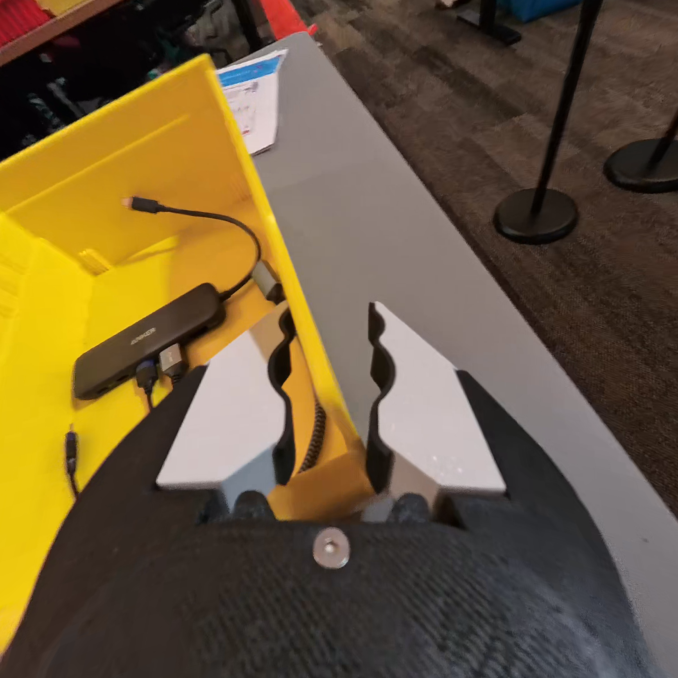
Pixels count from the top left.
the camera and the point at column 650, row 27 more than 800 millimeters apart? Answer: yes
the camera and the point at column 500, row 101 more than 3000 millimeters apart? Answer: no
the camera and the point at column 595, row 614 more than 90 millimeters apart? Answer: no
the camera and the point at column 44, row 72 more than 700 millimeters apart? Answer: yes
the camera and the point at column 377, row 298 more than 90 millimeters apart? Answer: yes
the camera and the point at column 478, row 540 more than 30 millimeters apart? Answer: yes
